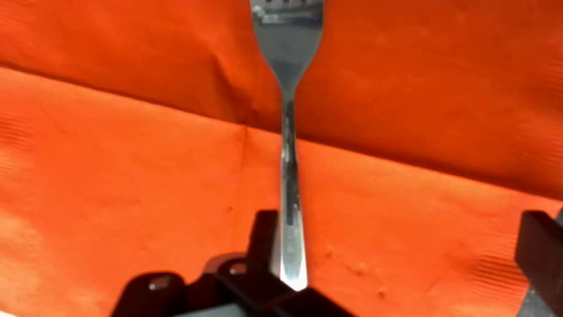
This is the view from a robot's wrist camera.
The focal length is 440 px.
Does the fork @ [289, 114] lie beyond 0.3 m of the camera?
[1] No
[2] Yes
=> [1]
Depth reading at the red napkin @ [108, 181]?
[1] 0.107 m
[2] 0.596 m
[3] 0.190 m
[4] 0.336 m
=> [3]
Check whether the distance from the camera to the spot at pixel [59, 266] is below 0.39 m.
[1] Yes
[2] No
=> [1]
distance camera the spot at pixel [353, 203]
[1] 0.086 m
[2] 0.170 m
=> [2]
